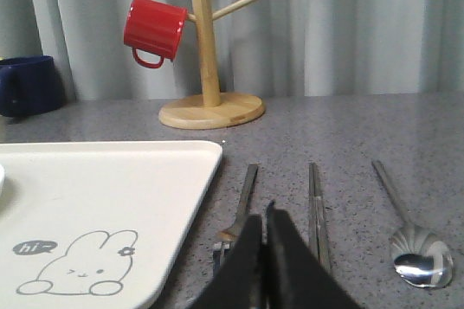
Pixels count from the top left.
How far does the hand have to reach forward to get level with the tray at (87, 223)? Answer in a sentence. The forward distance from the fingertips along the approach axis to the tray at (87, 223) is 19.4 centimeters.
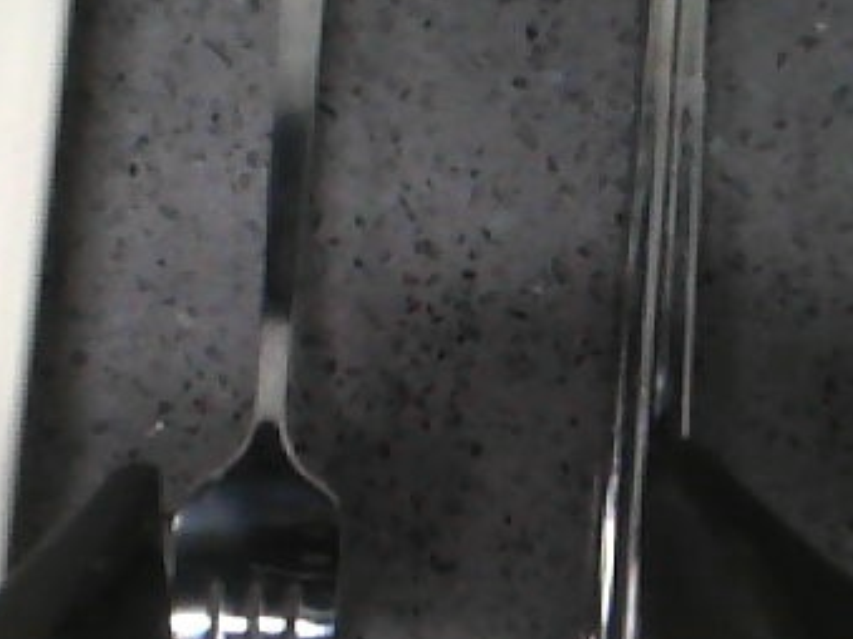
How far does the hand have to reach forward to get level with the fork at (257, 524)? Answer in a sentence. The forward distance from the fingertips along the approach axis to the fork at (257, 524) is 5.1 centimeters.
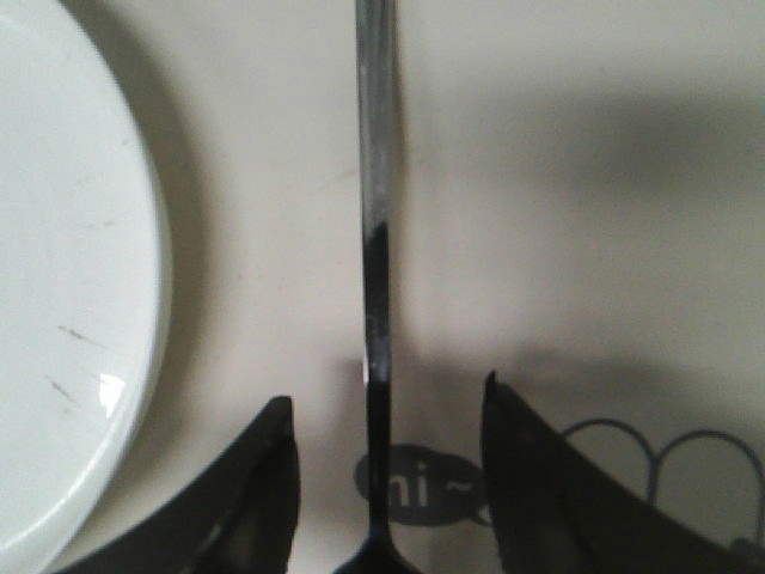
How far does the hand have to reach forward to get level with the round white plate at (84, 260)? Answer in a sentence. The forward distance from the fingertips along the approach axis to the round white plate at (84, 260) is 4.2 centimeters.
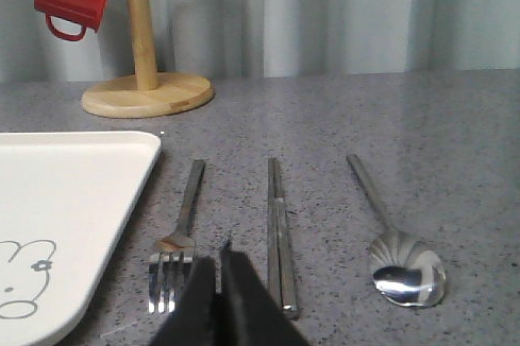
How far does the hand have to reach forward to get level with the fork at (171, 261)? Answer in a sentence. The forward distance from the fingertips along the approach axis to the fork at (171, 261) is 13.4 centimeters.
